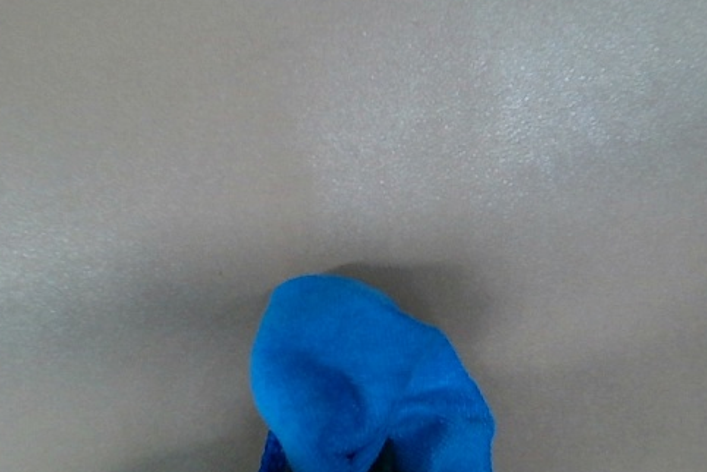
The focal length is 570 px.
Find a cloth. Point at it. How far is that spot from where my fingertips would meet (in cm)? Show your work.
Where the fingertips would meet: pixel (342, 468), depth ~ 16.4 cm
Cloth: pixel (352, 375), depth ~ 13.4 cm
Forward = object depth - fingertip depth = 13.4 - 16.4 = -3.0 cm
Right of the fingertips ~ 0.4 cm
Down from the fingertips ~ -3.3 cm
Straight-line distance = sqrt(forward**2 + right**2 + down**2) = sqrt((-3.0)**2 + 0.4**2 + (-3.3)**2) = 4.5 cm
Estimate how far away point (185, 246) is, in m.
0.160
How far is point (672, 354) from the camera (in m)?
0.159
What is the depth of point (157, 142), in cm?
15.7
